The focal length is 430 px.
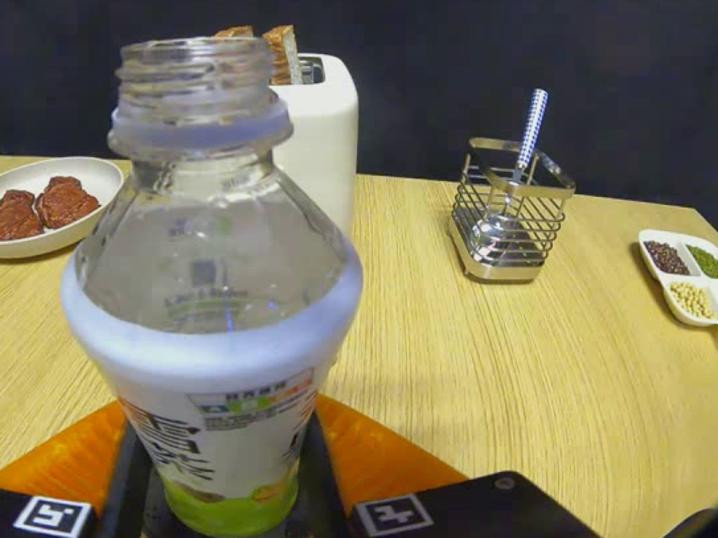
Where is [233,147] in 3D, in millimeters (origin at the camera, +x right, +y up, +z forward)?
(-19, 22, 64)

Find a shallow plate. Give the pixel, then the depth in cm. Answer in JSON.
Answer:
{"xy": [37, 206], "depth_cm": 34.0}

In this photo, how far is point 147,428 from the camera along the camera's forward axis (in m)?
0.09

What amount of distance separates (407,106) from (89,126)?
1.492 ft

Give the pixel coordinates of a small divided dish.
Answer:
(696,279)

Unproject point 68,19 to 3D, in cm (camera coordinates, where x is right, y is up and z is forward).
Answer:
(-37.2, 39.4, 39.5)

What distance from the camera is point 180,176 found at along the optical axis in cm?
6.6

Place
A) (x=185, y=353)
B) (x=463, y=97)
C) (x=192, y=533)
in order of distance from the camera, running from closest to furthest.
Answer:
(x=185, y=353), (x=192, y=533), (x=463, y=97)

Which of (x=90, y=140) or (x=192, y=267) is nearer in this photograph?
(x=192, y=267)

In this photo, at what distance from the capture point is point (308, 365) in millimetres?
78

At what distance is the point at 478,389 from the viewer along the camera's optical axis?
249 mm

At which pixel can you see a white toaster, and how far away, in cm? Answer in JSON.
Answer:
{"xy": [324, 138], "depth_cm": 20.9}

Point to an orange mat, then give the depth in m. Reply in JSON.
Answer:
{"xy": [374, 455], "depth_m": 0.112}

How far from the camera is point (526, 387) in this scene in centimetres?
25.4

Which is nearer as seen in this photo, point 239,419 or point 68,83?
point 239,419

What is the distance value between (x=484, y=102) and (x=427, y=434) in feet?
1.32

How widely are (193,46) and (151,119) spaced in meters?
0.02

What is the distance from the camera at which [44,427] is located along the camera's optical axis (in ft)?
0.59

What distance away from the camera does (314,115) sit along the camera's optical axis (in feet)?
0.66

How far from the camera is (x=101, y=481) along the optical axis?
0.08 metres

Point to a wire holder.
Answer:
[509,224]

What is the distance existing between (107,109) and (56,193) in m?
0.22

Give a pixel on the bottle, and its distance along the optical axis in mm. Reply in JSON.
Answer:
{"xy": [216, 311], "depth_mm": 68}
